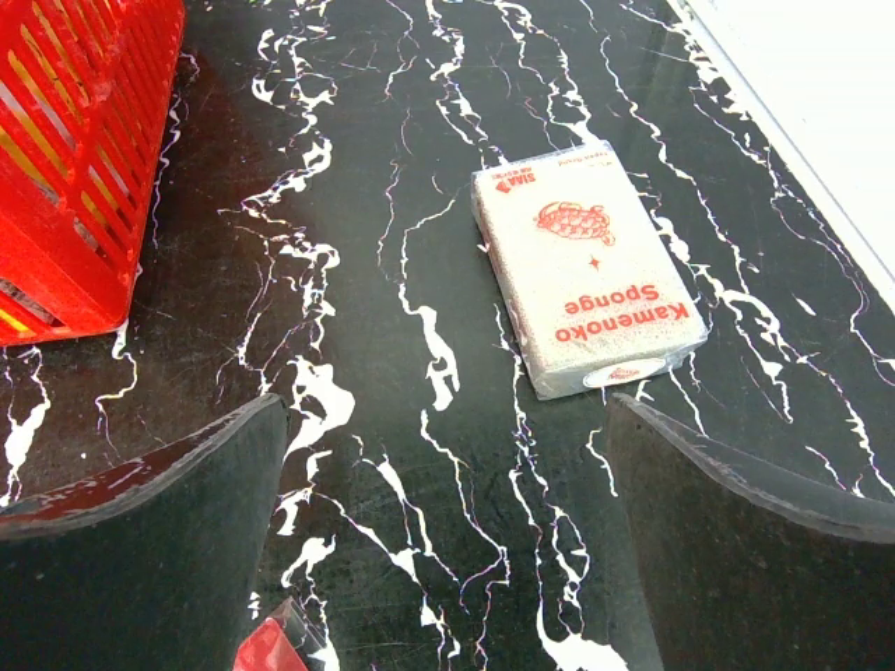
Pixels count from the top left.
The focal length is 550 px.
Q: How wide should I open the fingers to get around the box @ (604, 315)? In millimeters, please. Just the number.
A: 72
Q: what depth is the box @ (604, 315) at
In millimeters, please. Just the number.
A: 217
